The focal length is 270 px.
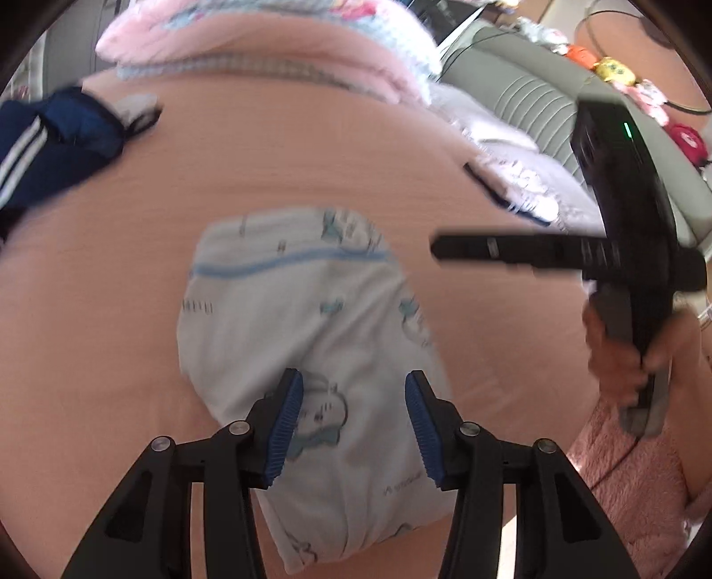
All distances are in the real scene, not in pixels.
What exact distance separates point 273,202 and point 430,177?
0.776ft

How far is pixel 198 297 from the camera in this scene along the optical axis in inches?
4.40

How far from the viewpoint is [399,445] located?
0.339ft

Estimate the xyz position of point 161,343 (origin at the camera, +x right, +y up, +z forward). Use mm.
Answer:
(-103, -22, 121)

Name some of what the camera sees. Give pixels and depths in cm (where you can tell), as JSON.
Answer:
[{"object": "grey ribbed headboard", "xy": [525, 93]}, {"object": "blurred white garment", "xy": [302, 339], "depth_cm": 10.9}]

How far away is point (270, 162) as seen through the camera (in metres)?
0.245

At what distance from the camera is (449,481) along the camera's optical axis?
0.199 feet

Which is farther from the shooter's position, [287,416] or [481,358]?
[481,358]

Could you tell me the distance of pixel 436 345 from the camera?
0.179 m

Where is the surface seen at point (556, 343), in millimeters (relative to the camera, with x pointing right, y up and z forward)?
(219, -43, 230)

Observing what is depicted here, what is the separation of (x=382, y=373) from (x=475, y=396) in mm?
93

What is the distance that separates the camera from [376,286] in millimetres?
130

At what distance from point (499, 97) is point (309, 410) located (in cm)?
135.9

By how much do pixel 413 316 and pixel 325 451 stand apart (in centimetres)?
7.5

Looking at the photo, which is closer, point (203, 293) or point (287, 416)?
point (287, 416)

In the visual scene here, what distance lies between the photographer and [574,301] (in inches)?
11.76

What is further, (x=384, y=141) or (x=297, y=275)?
(x=384, y=141)

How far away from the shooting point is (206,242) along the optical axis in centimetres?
12.2
